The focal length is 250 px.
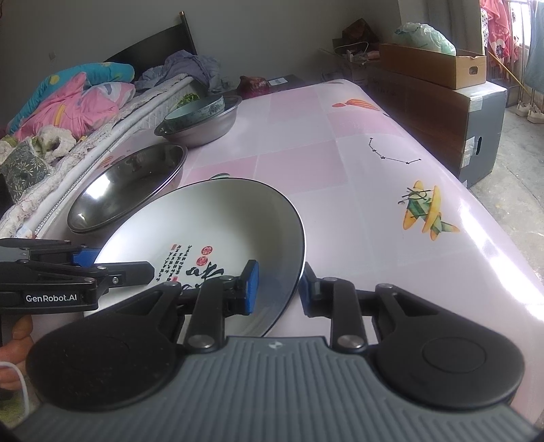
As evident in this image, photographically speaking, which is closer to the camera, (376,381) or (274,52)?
(376,381)

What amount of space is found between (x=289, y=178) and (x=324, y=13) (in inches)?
74.47

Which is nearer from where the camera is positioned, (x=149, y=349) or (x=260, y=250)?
(x=149, y=349)

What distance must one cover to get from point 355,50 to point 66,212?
5.801 feet

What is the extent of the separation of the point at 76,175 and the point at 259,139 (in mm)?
570

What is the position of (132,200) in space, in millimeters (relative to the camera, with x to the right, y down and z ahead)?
(-202, -10, 321)

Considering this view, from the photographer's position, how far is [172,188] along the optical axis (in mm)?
281

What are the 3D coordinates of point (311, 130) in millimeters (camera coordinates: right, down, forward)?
(52, -111, 353)

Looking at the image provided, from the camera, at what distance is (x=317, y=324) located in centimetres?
14.0

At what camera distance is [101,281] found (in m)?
0.147

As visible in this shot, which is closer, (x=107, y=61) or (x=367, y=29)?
(x=367, y=29)

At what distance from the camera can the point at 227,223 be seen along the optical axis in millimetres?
203

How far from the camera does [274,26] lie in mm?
1557

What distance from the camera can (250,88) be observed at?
2.155ft

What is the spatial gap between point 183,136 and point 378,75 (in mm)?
948

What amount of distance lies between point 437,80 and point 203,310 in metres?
0.962

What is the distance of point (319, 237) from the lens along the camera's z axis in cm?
20.0

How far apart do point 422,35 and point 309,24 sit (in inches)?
44.67

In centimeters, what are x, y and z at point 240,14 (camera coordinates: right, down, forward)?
(-26.2, -143.4, 148.5)

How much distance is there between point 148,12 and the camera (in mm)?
1384

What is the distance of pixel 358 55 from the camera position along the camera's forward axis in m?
1.362

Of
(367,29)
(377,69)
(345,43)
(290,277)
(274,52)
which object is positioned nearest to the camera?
(290,277)

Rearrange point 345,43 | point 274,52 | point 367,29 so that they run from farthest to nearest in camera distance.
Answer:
1. point 274,52
2. point 345,43
3. point 367,29
